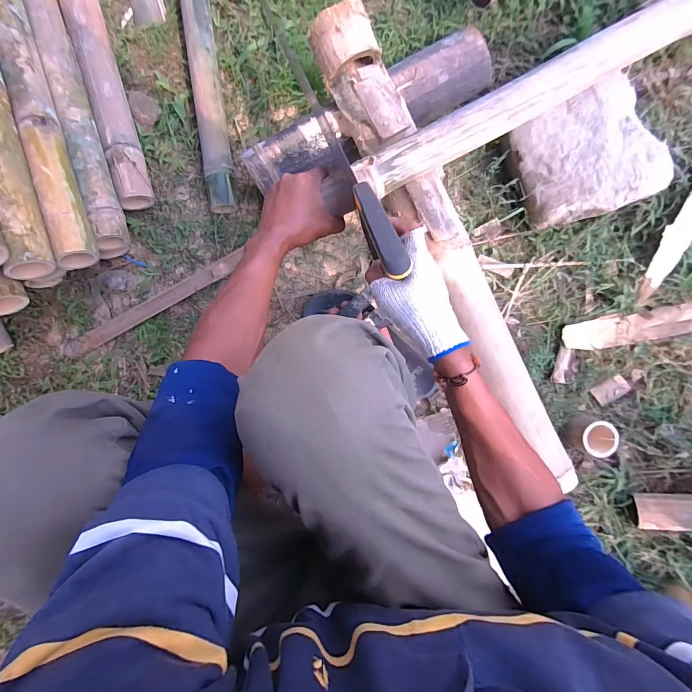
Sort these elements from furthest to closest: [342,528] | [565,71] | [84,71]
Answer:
[84,71]
[565,71]
[342,528]

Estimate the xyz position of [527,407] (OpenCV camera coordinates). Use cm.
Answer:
(28.6, 9.6, 61.4)

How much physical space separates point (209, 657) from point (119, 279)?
0.713 m

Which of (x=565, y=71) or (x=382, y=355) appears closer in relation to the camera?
(x=382, y=355)

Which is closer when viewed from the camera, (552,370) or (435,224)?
(435,224)

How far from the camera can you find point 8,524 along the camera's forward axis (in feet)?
0.714

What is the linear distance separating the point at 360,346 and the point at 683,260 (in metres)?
0.664

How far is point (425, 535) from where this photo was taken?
27.3cm

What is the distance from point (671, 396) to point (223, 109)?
0.945 metres

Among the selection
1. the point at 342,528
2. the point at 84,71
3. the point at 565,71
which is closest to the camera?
the point at 342,528

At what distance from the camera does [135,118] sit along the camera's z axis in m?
0.659

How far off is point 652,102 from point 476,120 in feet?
1.273

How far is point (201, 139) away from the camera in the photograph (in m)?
0.644

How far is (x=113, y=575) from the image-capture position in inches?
6.84

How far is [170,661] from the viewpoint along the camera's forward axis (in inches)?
6.36

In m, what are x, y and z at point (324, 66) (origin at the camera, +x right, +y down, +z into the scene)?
(-0.034, -0.426, 0.535)

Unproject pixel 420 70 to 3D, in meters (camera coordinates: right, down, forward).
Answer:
(0.119, -0.453, 0.593)

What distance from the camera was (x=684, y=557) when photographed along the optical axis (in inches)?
26.19

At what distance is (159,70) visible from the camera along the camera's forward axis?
2.247ft

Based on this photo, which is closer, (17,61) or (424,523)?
(424,523)

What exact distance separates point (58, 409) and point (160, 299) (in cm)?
47.2

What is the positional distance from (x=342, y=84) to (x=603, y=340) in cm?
61.6

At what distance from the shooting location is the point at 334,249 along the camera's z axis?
0.700 m
